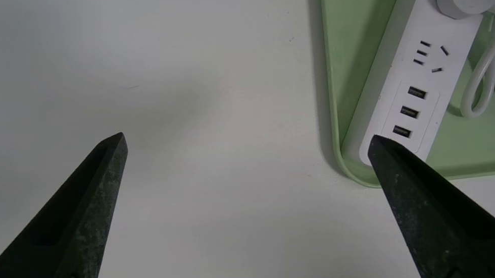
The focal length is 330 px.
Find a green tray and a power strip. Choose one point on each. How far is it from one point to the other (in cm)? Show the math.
Green tray: pixel (492, 144), depth ≈ 25.5 cm
Power strip: pixel (420, 58), depth ≈ 21.8 cm
Difference across the image ≈ 9.8 cm
Depth difference = 25.5 − 21.8 = 3.7 cm
Straight-line distance = √(difference across the image² + depth difference²) = √(9.8² + 3.7²) = 10.5 cm
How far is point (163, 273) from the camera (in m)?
0.255
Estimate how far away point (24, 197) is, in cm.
24.8
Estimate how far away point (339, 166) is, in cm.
25.4
